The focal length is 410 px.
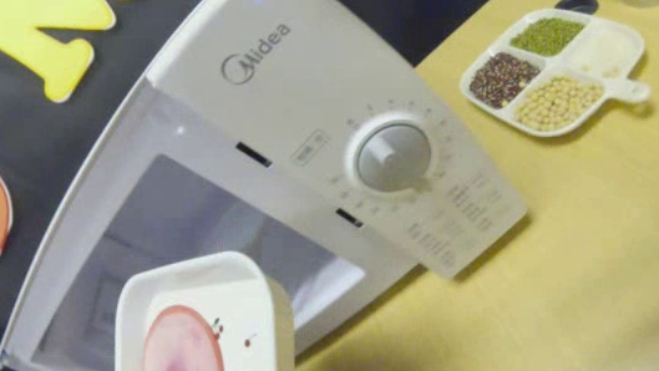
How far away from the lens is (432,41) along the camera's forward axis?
58.5cm

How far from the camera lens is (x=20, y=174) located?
517mm

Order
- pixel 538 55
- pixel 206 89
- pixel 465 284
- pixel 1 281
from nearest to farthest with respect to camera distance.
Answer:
pixel 206 89 < pixel 465 284 < pixel 538 55 < pixel 1 281

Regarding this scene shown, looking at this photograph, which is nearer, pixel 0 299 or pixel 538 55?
pixel 538 55

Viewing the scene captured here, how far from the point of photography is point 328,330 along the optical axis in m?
0.320

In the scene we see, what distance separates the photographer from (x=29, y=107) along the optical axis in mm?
479

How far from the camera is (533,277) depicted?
0.242 m

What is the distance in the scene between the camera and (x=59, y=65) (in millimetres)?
471

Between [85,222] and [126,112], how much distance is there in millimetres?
82

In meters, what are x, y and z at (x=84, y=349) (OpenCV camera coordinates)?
(-0.234, 0.174, 0.299)

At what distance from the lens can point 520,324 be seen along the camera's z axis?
0.751 feet

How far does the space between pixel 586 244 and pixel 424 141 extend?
14.4 cm

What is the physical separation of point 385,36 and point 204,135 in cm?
46.3

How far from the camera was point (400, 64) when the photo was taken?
0.577 ft

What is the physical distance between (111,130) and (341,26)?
12.5cm

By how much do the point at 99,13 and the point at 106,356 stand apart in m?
0.520

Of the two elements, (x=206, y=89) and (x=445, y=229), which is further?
(x=445, y=229)

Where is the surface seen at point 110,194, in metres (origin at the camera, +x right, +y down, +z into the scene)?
(-0.121, 0.003, 0.198)

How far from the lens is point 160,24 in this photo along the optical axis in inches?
19.35

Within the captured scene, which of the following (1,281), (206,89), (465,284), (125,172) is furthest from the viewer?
(1,281)

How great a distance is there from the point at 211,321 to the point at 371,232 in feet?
0.412

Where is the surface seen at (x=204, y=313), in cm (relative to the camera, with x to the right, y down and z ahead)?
(-6.3, 7.4, 18.8)
